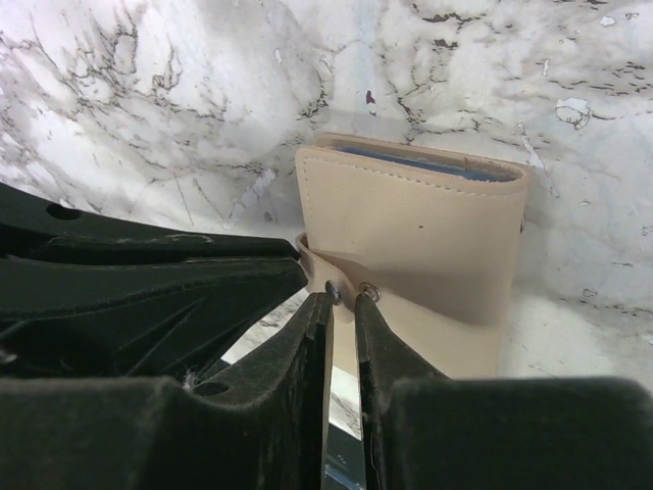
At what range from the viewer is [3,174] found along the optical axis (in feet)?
1.359

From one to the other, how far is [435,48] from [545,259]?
0.072 metres

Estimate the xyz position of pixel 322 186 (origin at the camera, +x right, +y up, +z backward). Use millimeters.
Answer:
(-1, 20, -149)

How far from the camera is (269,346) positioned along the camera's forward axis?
0.325ft

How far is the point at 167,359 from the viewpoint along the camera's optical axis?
16.3 cm

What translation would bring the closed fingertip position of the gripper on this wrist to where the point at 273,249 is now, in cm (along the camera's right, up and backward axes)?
(-2.5, 1.8, -1.9)

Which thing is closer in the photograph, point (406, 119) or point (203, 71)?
point (406, 119)

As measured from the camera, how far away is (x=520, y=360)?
0.161 m

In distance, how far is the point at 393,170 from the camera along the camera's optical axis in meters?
0.131

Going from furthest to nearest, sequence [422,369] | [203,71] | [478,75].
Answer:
[203,71] > [478,75] > [422,369]

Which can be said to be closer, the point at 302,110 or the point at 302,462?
the point at 302,462

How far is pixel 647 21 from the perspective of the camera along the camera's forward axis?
0.091 m

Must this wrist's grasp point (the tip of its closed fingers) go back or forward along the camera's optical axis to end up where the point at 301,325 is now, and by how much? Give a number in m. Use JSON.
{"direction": "back", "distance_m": 0.037}

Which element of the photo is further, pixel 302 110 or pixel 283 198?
pixel 283 198

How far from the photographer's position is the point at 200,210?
24.3 cm

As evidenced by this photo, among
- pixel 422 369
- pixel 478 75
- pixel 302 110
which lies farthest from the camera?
pixel 302 110

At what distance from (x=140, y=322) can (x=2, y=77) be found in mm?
263

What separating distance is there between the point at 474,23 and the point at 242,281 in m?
0.106

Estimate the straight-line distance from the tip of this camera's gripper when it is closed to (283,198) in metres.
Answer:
0.066

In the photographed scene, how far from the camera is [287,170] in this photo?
18.6 cm

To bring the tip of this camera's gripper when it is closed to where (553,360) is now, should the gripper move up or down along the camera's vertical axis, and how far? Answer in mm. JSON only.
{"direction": "down", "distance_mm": 22}

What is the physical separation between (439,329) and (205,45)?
140 mm

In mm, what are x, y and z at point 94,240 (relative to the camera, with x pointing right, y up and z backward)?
(-73, 1, -146)

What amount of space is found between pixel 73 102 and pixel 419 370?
268 millimetres

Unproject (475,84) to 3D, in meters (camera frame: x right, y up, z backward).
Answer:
(0.042, 0.045, -0.121)

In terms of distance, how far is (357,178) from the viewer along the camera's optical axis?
13.9 cm

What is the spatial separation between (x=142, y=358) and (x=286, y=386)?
100 mm
